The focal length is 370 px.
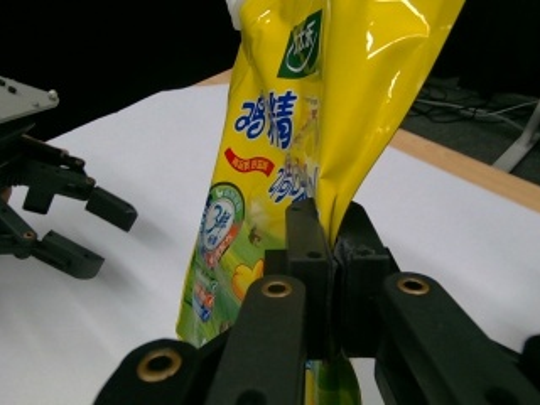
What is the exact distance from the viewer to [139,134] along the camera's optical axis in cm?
48.9

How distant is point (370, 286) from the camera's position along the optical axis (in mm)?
77

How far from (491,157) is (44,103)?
1676mm

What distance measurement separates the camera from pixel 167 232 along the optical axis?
1.191 feet

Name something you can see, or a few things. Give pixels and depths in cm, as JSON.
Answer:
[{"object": "pouch", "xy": [304, 144], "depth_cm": 11.4}]

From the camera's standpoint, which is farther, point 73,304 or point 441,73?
point 441,73

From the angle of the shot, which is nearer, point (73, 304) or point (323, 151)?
point (323, 151)

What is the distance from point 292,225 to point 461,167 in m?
0.416

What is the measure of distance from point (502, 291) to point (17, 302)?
15.97 inches

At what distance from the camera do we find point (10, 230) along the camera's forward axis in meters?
0.240

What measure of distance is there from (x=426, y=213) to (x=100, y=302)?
0.315 meters

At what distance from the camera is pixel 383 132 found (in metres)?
0.085

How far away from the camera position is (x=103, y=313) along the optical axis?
0.302m

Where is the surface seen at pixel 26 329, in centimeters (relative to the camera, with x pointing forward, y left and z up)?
(29.4, 18.9, -9.9)

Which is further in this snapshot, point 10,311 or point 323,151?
point 10,311

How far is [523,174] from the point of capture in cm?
141.7

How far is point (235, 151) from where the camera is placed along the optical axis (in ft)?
0.490

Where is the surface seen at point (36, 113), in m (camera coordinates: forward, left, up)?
(0.275, 0.170, 0.065)
